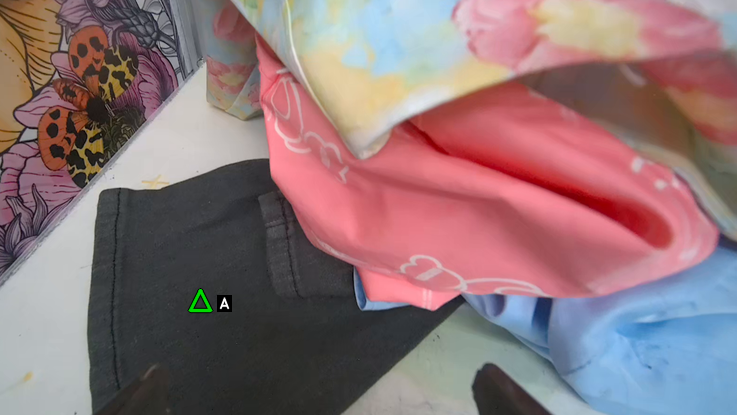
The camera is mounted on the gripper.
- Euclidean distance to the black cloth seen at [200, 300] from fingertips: 13.7 centimeters
